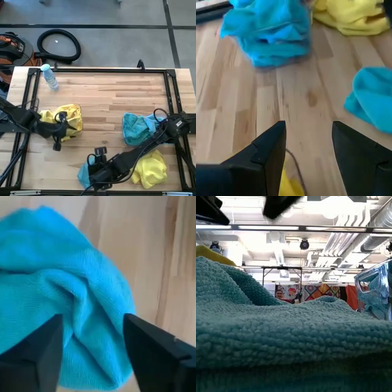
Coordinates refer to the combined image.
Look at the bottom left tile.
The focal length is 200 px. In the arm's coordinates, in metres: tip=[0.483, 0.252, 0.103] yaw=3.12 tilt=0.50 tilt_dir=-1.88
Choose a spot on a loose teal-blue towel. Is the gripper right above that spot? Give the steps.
Loose teal-blue towel: at (55, 300)
Going straight down, the gripper lands at: (78, 317)
Offset right in the image ≈ -0.020 m
Offset up in the image ≈ 0.015 m
Image right, in the arm's axes = (cos(yaw), sin(yaw)) = (cos(3.12), sin(3.12)) = (-1.000, 0.022)
Image up, in the arm's axes = (-sin(yaw), cos(yaw)) = (-0.022, -1.000)
Move = offset right × image right + offset up × image up = -0.020 × (-1.000, 0.022) + 0.015 × (-0.022, -1.000) = (0.020, -0.015) m
New position = tip + move = (0.483, 0.252) + (0.020, -0.015) = (0.503, 0.237) m
Length of the move = √(0.020² + (-0.015)²) = 0.025 m
Lined up (within 0.02 m)? 0.025 ≥ 0.02, so no
